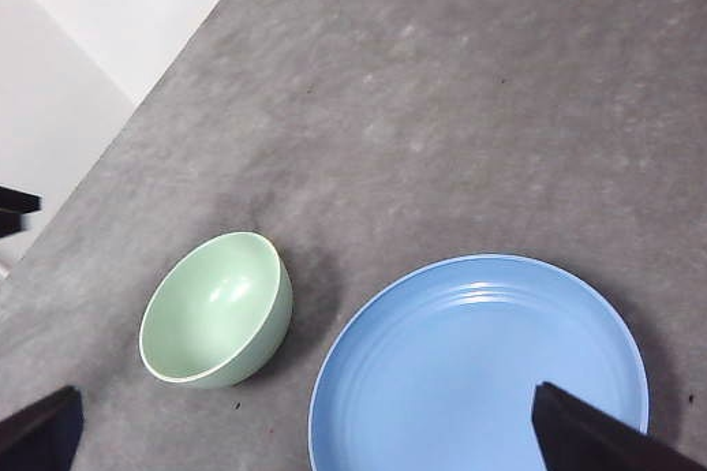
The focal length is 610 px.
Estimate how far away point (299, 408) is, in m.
0.443
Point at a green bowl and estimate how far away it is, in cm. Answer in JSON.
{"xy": [216, 320], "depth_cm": 53.7}
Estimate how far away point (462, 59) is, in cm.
57.9
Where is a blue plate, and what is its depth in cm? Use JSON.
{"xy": [427, 466], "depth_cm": 36.6}
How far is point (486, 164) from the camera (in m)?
0.486
